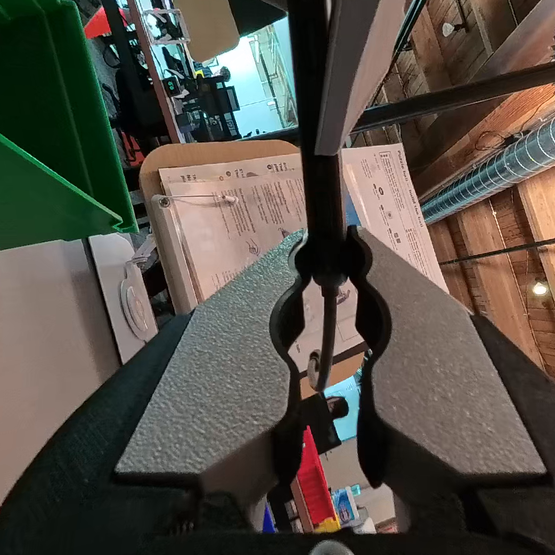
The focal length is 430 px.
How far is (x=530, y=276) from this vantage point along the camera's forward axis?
13.489 ft

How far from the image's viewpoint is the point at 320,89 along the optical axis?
10.4 centimetres

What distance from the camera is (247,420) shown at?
7.3cm

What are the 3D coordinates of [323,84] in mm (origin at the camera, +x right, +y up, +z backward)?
(12, 47, -103)

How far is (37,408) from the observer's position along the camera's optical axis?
0.347 meters

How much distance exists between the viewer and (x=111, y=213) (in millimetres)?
306

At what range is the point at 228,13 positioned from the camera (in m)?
1.901

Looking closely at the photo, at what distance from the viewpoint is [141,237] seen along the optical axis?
317.2 centimetres

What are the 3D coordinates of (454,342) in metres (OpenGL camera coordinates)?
(0.036, -0.013, -0.083)

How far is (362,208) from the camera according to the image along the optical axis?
2.125 ft

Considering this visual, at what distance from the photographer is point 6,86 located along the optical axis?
0.374 m
